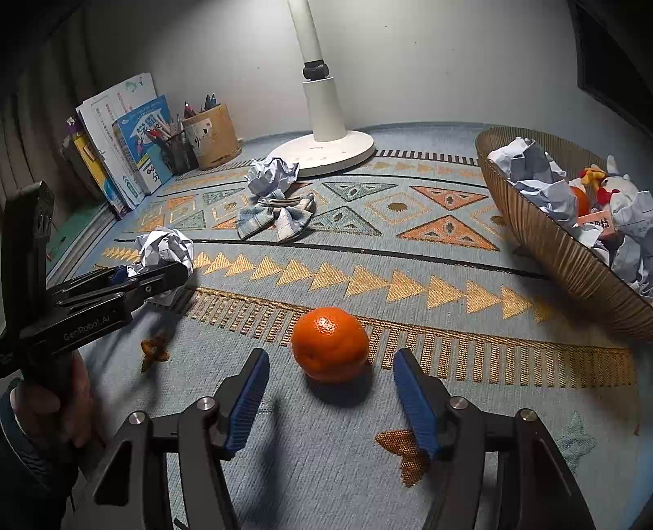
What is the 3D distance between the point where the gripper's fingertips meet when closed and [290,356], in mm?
30

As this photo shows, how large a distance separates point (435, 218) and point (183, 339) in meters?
0.234

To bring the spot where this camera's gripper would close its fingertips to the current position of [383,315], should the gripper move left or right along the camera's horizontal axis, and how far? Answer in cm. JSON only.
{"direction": "right", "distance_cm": 3.2}

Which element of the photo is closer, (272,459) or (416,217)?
(272,459)

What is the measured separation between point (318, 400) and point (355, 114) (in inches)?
16.78

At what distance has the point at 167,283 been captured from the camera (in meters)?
0.161

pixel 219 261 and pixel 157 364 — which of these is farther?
pixel 219 261

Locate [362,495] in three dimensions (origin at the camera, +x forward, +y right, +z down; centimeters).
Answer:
(9.0, 1.6, 9.9)

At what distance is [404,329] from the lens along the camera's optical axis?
0.144m

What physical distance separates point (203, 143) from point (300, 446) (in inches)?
19.59

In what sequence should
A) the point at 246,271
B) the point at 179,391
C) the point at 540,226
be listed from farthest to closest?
the point at 246,271 → the point at 179,391 → the point at 540,226

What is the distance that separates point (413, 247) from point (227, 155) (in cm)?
41.7

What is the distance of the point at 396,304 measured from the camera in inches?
6.16

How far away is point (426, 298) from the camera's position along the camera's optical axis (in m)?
0.155

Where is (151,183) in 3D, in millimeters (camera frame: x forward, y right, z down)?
(434, -410, -242)

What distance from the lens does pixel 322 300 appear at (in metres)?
0.169

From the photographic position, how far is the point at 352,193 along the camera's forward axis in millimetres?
250

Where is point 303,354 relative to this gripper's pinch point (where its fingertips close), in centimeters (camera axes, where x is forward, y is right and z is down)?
(-1.7, -1.3, -0.6)

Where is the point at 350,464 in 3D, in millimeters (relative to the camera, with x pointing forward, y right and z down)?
(102, 10, 86)

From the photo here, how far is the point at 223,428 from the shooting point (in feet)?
0.206

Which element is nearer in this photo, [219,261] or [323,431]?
[323,431]

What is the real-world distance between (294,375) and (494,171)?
6.82 inches

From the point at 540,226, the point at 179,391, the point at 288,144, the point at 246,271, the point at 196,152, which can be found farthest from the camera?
the point at 196,152

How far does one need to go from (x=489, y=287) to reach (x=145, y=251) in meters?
0.255

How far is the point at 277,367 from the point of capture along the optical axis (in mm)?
144

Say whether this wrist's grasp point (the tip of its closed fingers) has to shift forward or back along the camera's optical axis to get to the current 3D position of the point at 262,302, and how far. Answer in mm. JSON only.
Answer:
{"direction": "forward", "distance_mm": 48}

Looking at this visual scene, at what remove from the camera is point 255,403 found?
8.7 centimetres
